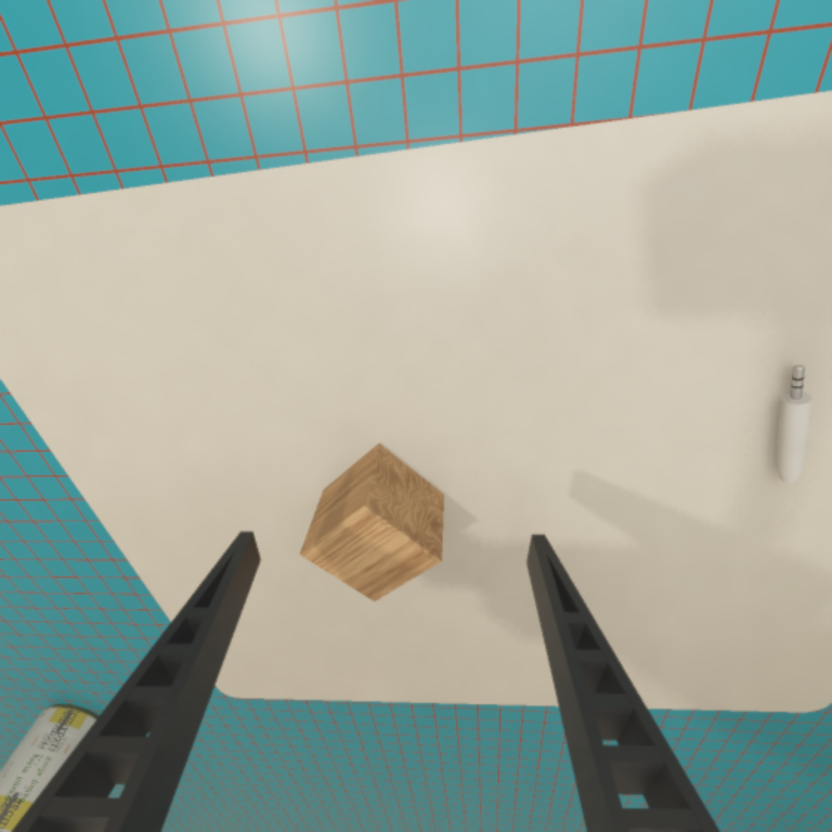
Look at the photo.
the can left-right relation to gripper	left
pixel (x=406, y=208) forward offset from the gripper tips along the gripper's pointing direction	6.1 cm
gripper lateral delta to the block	left: 0.8 cm
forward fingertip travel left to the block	2.2 cm
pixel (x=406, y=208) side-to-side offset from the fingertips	right: 0.4 cm
